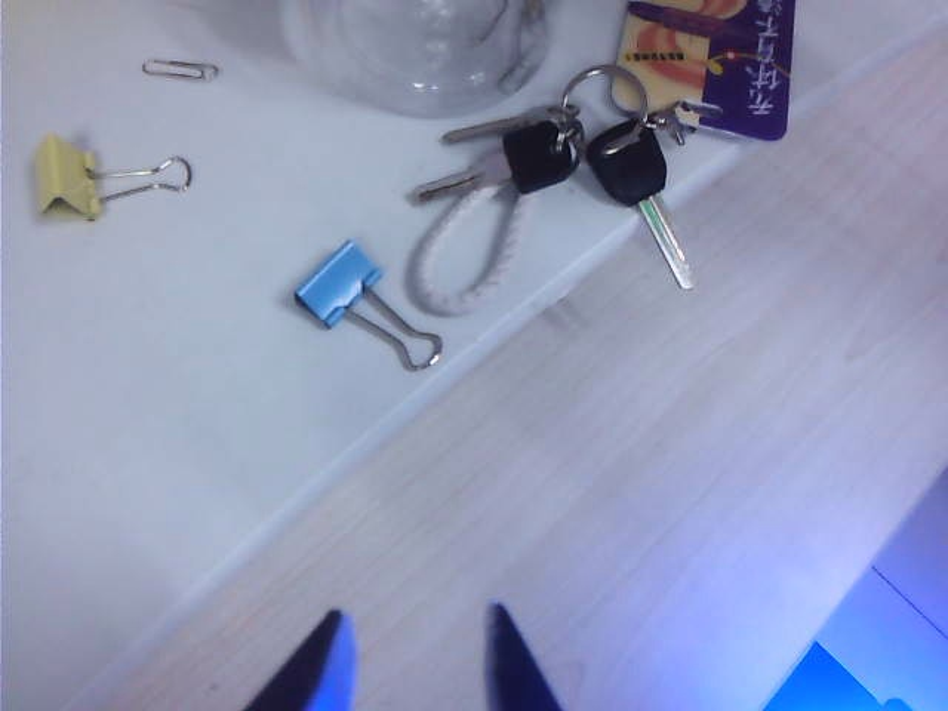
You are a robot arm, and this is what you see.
where's the paper clip seen at 182,70 from the tool tip, lateral vertical and depth
A: left 10.4 centimetres, then down 5.1 centimetres, then forward 20.3 centimetres B: right 10.4 centimetres, then down 5.1 centimetres, then forward 20.3 centimetres C: left 10.4 centimetres, then up 5.1 centimetres, then forward 20.3 centimetres D: right 10.4 centimetres, then up 5.1 centimetres, then forward 20.3 centimetres
Answer: C
How far to go forward till I'm level with the blue binder clip seen at 336,283?
A: 13.3 centimetres B: 8.2 centimetres C: 5.1 centimetres
Answer: A
Which direction, left or right, aligns the end effector with the blue binder clip seen at 336,283?
A: left B: right
Answer: A
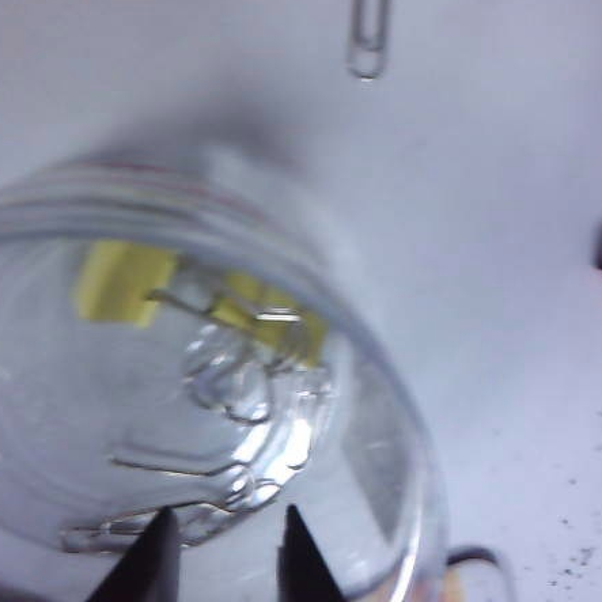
where's the paperclip from the tool tip, lateral vertical and depth
A: left 2.3 centimetres, then down 6.0 centimetres, then forward 8.1 centimetres B: right 2.3 centimetres, then up 6.0 centimetres, then forward 8.1 centimetres C: left 2.3 centimetres, then up 6.0 centimetres, then forward 8.1 centimetres D: right 2.3 centimetres, then down 6.0 centimetres, then forward 8.1 centimetres
Answer: B
